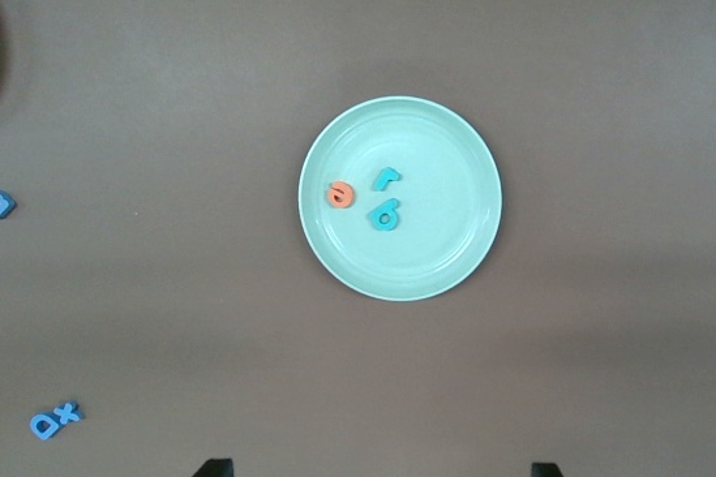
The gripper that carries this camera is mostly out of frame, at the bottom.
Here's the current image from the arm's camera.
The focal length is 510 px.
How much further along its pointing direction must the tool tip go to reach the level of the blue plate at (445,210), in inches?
14.3 in.

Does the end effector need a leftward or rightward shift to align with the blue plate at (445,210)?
My answer: right.

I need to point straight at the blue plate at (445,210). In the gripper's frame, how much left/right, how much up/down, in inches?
Move the gripper 1.5 in to the right and 3.9 in up.

